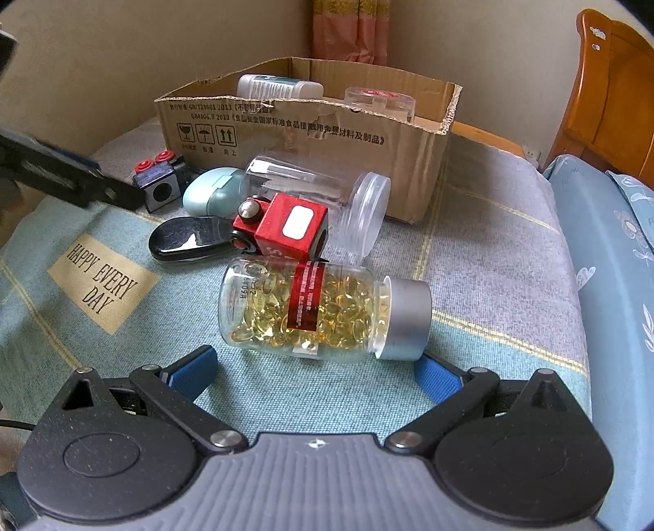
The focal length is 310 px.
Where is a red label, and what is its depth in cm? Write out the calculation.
Pixel: (307, 281)
Endpoints: (300, 329), (310, 261)
Size in pixels = sqrt((310 - 300)^2 + (329 - 261)^2) = 69 px
Physical size: about 3.0 cm
Distance = focal length * physical size / size in pixels = 310 * 3.0 / 69 = 13.5 cm
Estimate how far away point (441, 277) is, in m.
0.188
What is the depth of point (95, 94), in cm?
30.8
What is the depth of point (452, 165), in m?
0.289
